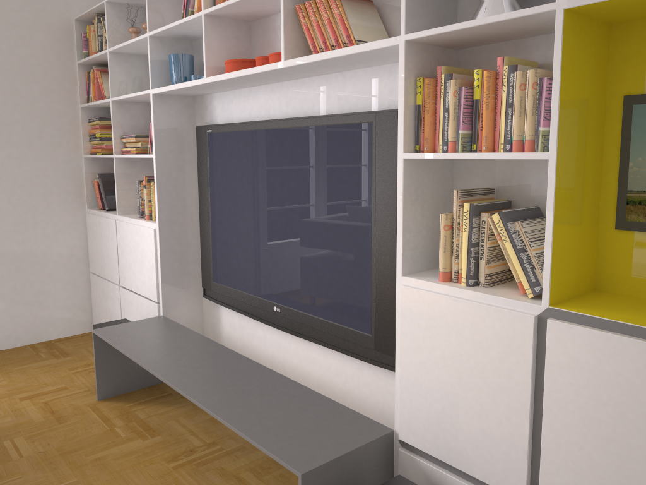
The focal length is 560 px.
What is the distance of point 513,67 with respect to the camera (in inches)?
63.9

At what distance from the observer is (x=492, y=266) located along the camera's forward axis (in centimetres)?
179

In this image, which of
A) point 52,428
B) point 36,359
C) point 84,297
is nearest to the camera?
point 52,428

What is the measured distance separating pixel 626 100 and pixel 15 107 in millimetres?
4023

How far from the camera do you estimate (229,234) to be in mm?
3221

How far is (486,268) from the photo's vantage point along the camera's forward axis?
1777 mm

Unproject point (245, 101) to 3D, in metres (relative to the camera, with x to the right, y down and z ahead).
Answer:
(-0.43, -0.72, 3.11)

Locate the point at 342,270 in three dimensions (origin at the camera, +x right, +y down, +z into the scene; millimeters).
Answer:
(86, 178, 2502)

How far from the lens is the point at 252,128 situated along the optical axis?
294 centimetres

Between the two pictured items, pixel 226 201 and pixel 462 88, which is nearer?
pixel 462 88

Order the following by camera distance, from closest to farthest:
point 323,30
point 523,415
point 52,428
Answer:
1. point 523,415
2. point 323,30
3. point 52,428

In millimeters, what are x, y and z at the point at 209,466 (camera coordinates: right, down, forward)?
(-530, 1101, 2618)

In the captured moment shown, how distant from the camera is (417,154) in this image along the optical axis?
1855 mm

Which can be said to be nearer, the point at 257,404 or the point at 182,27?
the point at 257,404

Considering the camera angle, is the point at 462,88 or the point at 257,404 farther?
the point at 257,404

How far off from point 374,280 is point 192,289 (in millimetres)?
1706

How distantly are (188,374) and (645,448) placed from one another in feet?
6.13

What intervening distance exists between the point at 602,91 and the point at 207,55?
1921mm

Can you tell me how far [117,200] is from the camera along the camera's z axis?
3.96 meters

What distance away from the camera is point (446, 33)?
1740mm

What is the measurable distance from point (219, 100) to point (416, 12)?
5.62ft

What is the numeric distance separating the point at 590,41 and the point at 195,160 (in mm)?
2565

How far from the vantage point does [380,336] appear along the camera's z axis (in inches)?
92.7
